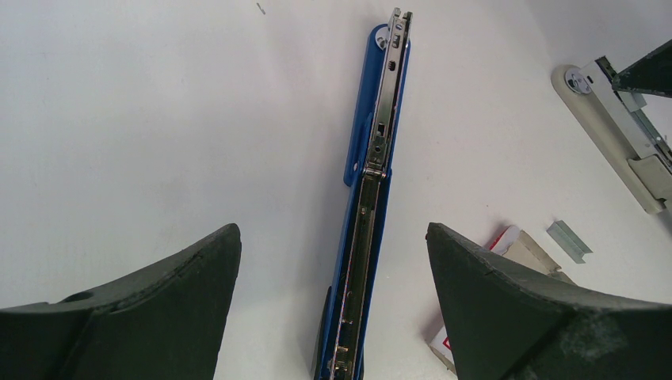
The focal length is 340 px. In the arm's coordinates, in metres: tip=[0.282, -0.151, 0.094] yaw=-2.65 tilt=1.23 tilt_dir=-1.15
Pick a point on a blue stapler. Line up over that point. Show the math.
Blue stapler: pixel (339, 350)
Spot straight below the gripper: (311, 260)
Offset right in the picture ≈ 0.014 m
Offset up in the picture ≈ -0.053 m
Picture right, in the arm's axes = (cos(yaw), sin(yaw)) = (cos(-2.65), sin(-2.65)) = (-0.882, -0.472)
Picture up, in the arm's axes = (-sin(yaw), cos(yaw)) = (0.472, -0.882)
Move = offset right × picture right + offset up × picture up = 0.014 × (-0.882, -0.472) + (-0.053) × (0.472, -0.882) = (-0.037, 0.040) m
Goal = tip + move = (0.282, -0.151) + (-0.037, 0.040) = (0.245, -0.111) m
Distance to move = √((-0.037)² + 0.040²) = 0.054 m
Lined up before the move (within 0.02 m)? 0.054 ≥ 0.02, so no
